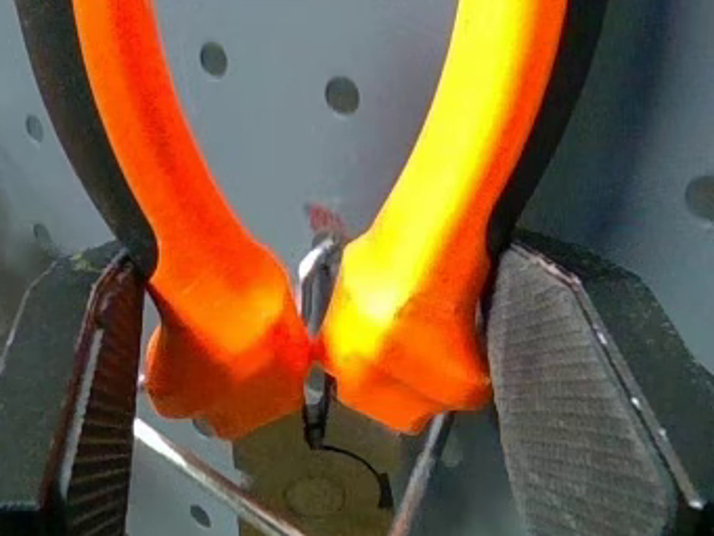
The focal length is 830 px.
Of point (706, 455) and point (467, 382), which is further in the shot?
point (467, 382)

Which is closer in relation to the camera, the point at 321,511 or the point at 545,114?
the point at 545,114

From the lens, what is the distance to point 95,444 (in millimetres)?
69

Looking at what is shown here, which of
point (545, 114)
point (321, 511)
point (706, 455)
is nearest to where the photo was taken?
point (706, 455)

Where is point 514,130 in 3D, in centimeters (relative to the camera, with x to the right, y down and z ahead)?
(1.6, -1.4, 8.7)

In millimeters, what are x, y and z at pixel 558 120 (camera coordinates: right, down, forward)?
(21, -16, 91)

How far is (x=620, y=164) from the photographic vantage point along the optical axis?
0.117 meters

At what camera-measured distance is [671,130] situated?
0.367ft

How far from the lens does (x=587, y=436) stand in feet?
0.248

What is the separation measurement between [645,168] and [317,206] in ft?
0.180

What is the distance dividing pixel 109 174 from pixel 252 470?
0.181ft

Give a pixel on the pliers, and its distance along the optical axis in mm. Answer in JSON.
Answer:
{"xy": [197, 212], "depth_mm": 85}

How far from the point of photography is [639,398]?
0.231ft

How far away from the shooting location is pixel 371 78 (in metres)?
0.131

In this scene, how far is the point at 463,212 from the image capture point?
0.087 metres

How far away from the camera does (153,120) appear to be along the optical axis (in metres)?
0.078

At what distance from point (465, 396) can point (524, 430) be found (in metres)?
0.012

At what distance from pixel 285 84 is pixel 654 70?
0.193ft
